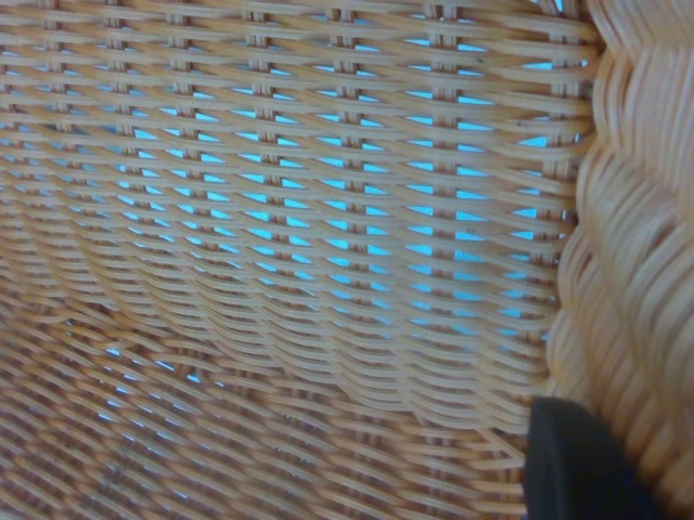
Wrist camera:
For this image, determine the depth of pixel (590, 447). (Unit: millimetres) About 99 millimetres
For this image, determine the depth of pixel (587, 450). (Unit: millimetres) About 98 millimetres
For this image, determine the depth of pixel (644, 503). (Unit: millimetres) About 82 millimetres
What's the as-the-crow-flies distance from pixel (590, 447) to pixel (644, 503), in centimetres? About 1.7 centimetres
